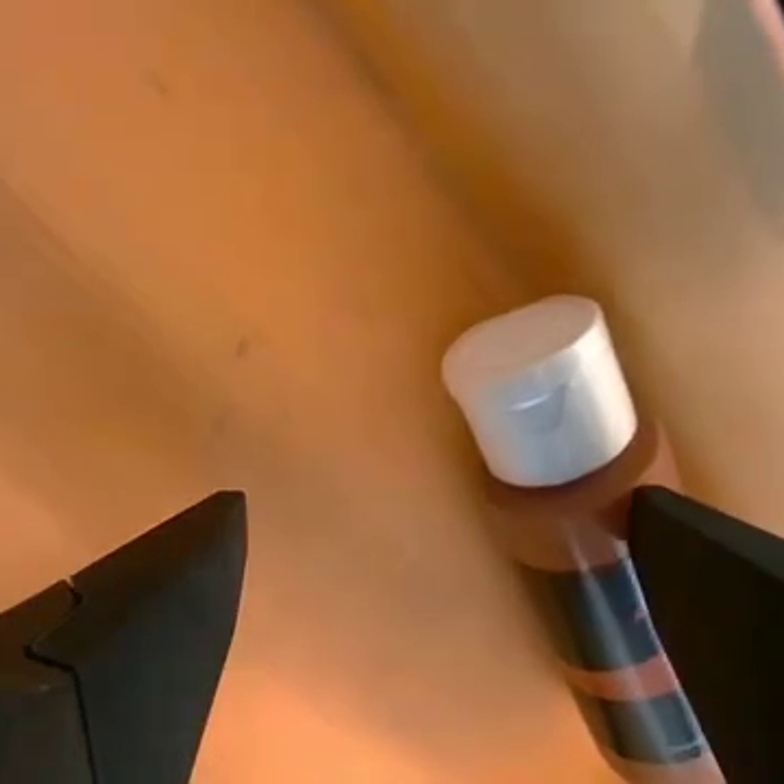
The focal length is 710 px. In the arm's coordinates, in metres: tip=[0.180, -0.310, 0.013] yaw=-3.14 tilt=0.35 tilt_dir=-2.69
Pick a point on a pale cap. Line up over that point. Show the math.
Pale cap: pixel (549, 406)
Spot straight below the gripper: (402, 466)
Offset right in the image ≈ 0.014 m
Offset up in the image ≈ 0.017 m
Image right, in the arm's axes = (cos(yaw), sin(yaw)) = (cos(-3.14), sin(-3.14)) = (-1.000, -0.002)
Image up, in the arm's axes = (-sin(yaw), cos(yaw)) = (0.002, -1.000)
Move = offset right × image right + offset up × image up = 0.014 × (-1.000, -0.002) + 0.017 × (0.002, -1.000) = (-0.014, -0.017) m
Goal = tip + move = (0.180, -0.310) + (-0.014, -0.017) = (0.166, -0.327) m
Distance to move = √((-0.014)² + (-0.017)²) = 0.022 m
Lined up before the move (within 0.02 m)? 0.022 ≥ 0.02, so no
